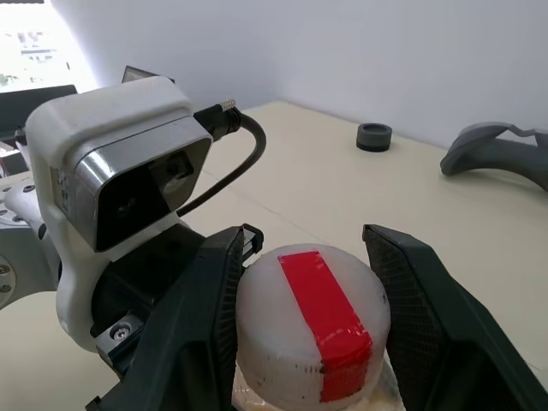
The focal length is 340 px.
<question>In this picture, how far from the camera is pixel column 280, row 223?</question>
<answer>439 millimetres</answer>
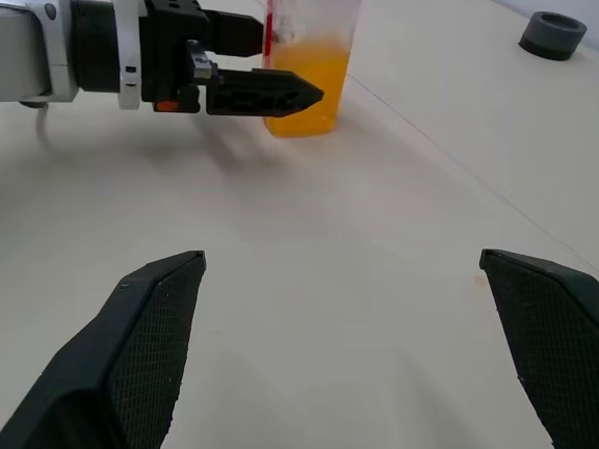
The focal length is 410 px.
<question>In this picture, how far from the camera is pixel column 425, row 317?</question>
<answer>205 millimetres</answer>
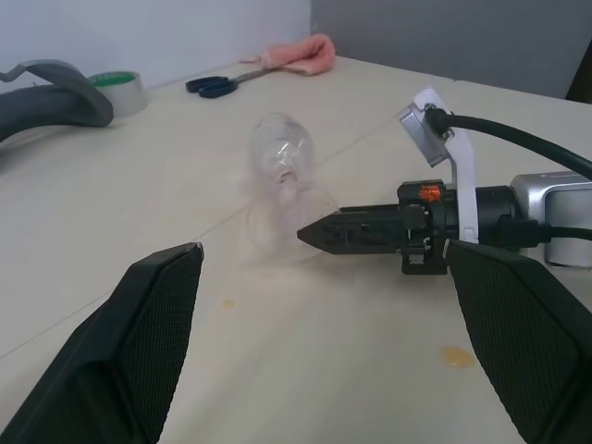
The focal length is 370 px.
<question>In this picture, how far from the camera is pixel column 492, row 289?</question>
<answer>80 millimetres</answer>
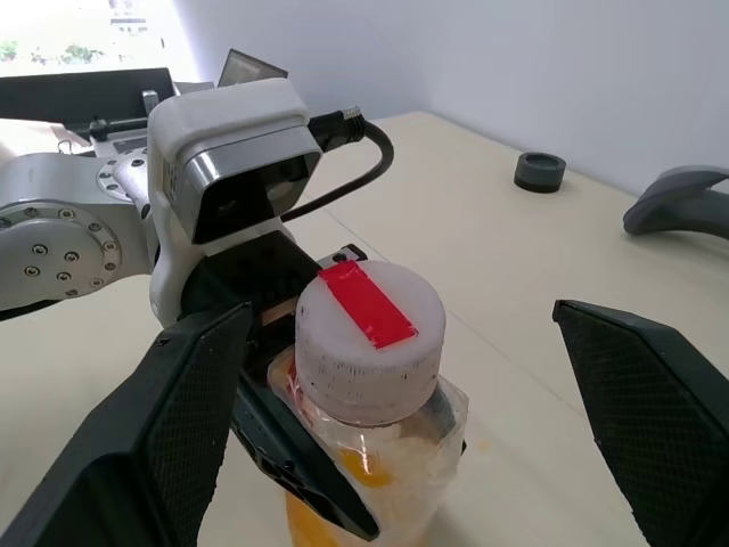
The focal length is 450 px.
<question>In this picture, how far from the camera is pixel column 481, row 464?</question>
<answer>279 millimetres</answer>
